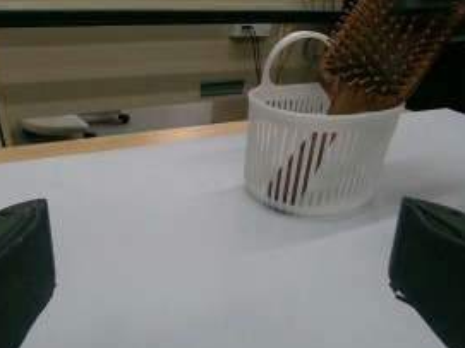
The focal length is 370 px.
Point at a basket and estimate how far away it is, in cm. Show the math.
Pixel: (314, 153)
Opposite edges: (249, 104), (385, 151)
Size in pixels = sqrt((385 - 249)^2 + (151 - 104)^2) = 144 px
Physical size: about 12.2 cm
Depth = focal length * physical size / size in pixels = 370 * 12.2 / 144 = 31.3 cm
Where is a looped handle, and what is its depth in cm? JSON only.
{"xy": [299, 35], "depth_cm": 33.8}
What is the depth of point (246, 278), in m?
0.26
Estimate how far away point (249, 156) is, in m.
0.34
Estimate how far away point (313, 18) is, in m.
1.29
